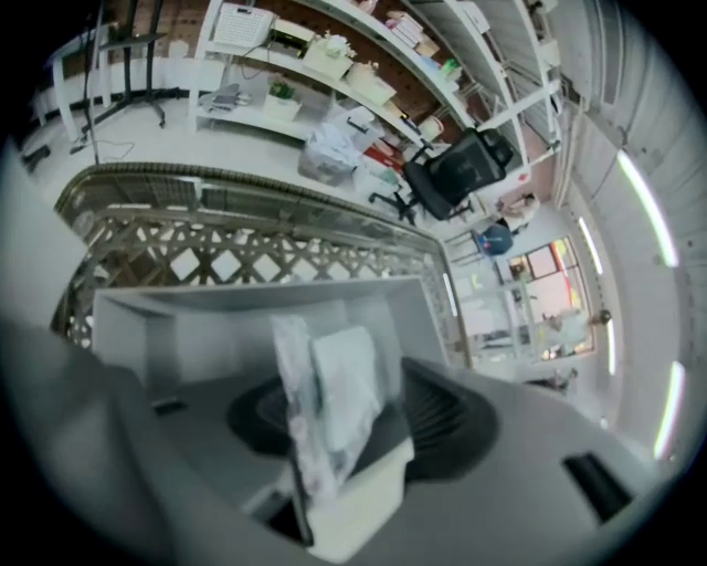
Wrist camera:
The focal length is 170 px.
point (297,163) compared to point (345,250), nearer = point (345,250)
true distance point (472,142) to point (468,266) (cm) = 203.5
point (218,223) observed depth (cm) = 12.8
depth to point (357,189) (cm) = 132.4
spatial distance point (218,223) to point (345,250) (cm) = 14.5
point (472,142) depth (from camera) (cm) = 95.3
